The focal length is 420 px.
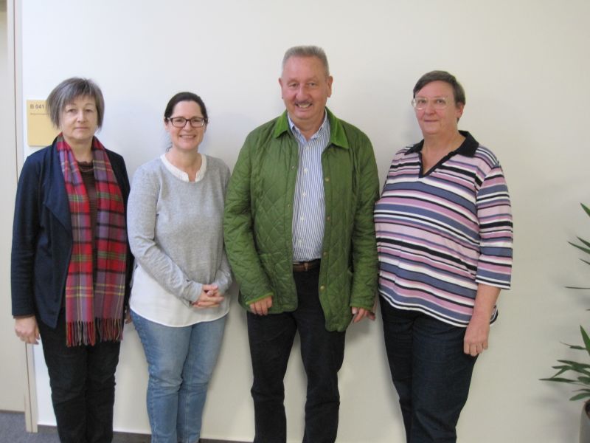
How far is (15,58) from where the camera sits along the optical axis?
1989mm

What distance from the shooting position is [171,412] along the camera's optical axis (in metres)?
1.73

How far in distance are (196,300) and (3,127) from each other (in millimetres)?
1524

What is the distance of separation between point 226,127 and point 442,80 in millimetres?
973

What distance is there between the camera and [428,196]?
1464mm

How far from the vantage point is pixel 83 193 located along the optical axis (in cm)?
157

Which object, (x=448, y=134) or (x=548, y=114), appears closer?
(x=448, y=134)

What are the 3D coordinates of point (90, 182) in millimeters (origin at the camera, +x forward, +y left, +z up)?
(1634, 803, 152)

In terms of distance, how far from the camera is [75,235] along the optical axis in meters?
1.56

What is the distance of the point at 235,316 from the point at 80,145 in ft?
3.34

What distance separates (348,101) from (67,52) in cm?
135

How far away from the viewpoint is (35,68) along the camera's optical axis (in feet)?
6.54

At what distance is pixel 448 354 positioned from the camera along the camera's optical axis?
4.82 feet

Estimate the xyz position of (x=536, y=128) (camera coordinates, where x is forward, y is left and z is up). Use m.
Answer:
(1.81, -1.05, 0.40)

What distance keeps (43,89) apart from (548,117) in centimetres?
232

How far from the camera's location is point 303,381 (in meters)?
2.03

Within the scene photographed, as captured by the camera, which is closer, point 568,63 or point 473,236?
point 473,236

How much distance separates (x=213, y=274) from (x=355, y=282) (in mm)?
569

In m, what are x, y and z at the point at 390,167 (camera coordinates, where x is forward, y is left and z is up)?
(1.70, -0.39, 0.22)

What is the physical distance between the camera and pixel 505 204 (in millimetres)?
1396
